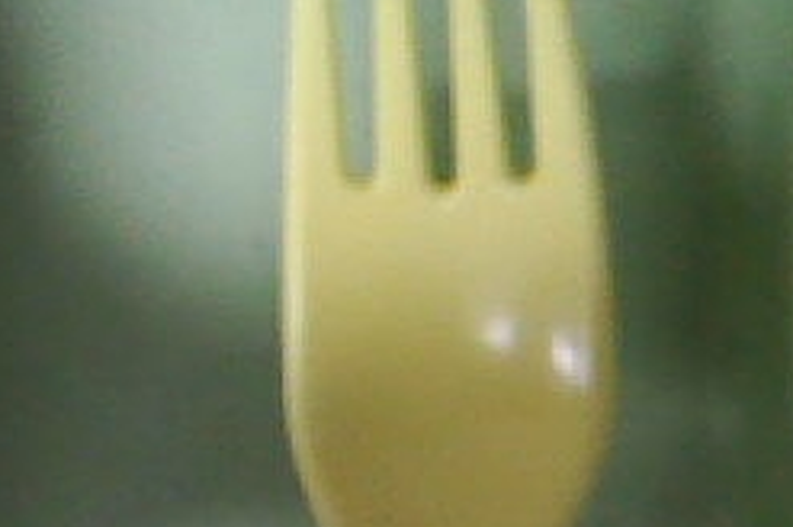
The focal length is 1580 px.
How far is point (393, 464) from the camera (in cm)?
11.2
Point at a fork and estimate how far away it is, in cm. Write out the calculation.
Pixel: (447, 355)
Edge pixels: (303, 483), (592, 483)
Apparent span = 592 - 303 = 289 px
Actual span ≈ 2.1 cm
Depth = focal length · actual span / apparent span = 1580 · 2.1 / 289 = 11.5 cm
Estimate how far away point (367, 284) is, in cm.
11.2
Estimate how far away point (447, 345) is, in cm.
11.2
